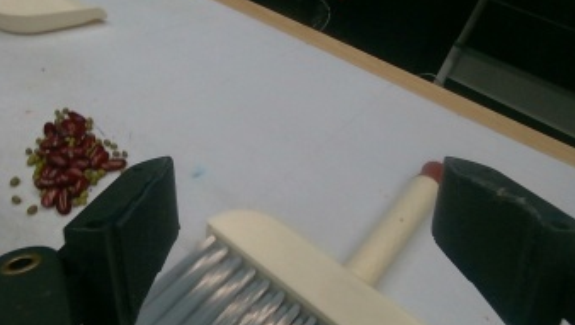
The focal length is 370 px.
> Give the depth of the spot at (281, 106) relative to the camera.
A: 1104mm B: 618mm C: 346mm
C: 346mm
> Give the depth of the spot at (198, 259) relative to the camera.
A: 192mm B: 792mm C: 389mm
A: 192mm
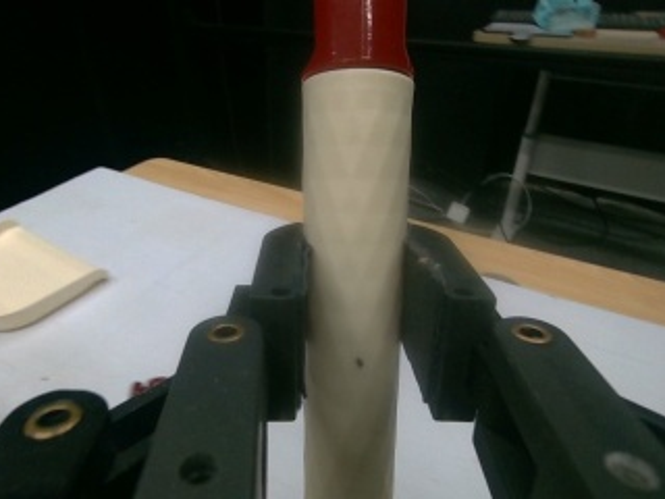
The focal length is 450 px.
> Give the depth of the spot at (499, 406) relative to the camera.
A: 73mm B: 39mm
A: 73mm
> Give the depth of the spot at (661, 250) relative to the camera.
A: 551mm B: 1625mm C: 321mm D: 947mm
B: 1625mm
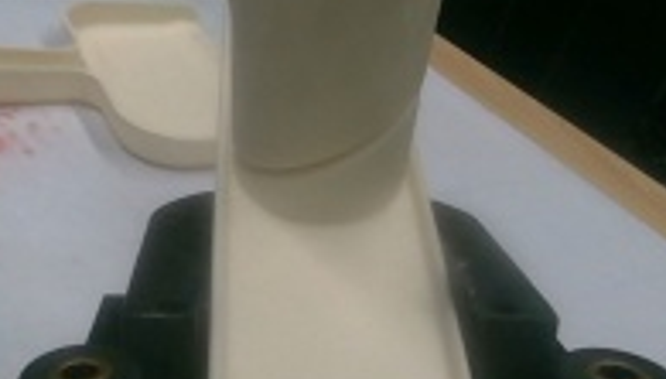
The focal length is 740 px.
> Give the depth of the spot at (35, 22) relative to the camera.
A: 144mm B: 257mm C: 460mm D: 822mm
C: 460mm
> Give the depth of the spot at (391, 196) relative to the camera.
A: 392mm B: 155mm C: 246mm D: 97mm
D: 97mm
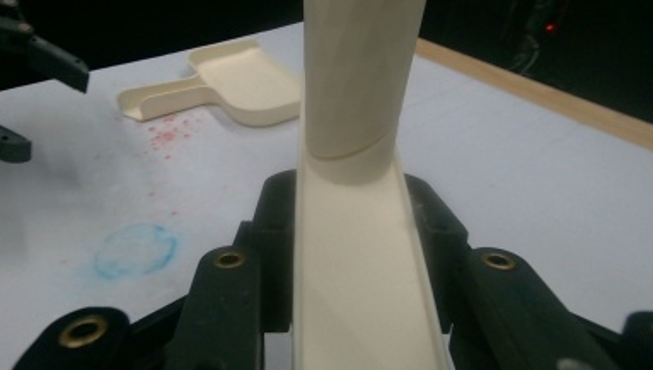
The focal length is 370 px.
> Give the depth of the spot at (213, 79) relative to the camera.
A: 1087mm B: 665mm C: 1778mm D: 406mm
D: 406mm
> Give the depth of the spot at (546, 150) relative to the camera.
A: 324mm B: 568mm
A: 324mm
